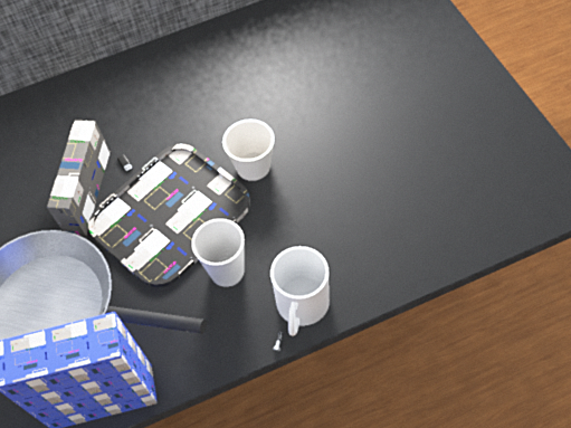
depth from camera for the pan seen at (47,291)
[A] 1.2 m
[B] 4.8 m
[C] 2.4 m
A
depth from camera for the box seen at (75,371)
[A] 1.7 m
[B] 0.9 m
B
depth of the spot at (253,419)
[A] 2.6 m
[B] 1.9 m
B
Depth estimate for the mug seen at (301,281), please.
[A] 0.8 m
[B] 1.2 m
B
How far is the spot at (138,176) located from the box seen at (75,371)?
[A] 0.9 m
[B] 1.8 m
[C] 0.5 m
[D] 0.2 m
C
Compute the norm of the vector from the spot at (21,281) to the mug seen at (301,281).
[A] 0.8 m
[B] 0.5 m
B
